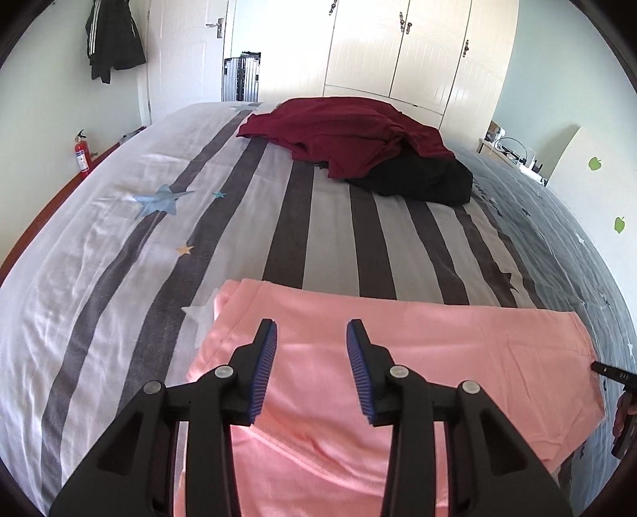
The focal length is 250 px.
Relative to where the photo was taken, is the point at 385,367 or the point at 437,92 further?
the point at 437,92

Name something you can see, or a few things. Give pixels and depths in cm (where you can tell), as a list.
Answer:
- pink garment (438, 358): 19.2 cm
- maroon garment (342, 131): 37.1 cm
- bed (100, 259)
- black garment (422, 179): 36.7 cm

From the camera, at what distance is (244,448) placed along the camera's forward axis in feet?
0.43

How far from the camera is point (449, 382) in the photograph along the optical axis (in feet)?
0.58

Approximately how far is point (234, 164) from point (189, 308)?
29.3 cm

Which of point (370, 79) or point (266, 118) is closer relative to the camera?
point (266, 118)

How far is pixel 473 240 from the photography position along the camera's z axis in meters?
0.34

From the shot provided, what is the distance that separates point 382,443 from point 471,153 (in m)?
1.00

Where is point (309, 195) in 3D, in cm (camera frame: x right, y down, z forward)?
(-0.4, -9.7, 35.5)

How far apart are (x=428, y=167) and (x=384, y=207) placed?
11.9cm

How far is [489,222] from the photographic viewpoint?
39.2cm

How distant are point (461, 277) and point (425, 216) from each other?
124 millimetres

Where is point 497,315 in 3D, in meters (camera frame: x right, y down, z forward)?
(0.224, 0.066, 0.229)

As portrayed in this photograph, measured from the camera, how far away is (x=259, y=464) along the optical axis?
0.12 meters

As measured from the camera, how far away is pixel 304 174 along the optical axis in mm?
397

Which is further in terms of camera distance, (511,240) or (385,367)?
(511,240)

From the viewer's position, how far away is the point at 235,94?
126.7cm

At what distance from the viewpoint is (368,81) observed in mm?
1097
